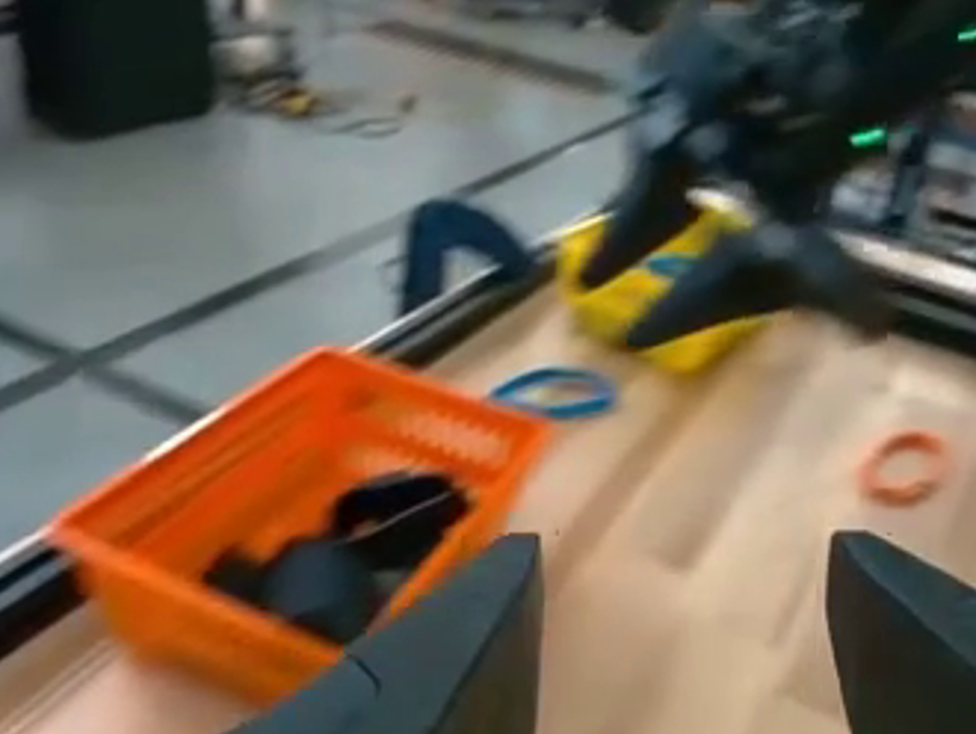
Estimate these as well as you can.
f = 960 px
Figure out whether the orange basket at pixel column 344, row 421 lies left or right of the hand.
Left.
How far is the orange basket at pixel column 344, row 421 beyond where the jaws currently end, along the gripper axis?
29.4cm.
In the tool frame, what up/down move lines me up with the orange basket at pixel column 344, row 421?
9.0cm down.
